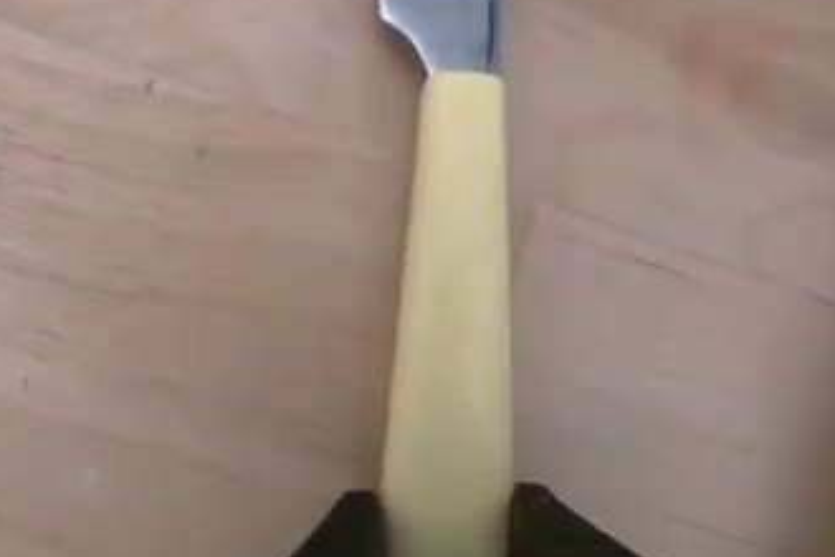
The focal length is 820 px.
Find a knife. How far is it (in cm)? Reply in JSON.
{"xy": [444, 429], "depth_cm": 9.2}
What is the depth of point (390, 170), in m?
0.099
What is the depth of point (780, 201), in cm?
10.4
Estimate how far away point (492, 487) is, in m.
0.093
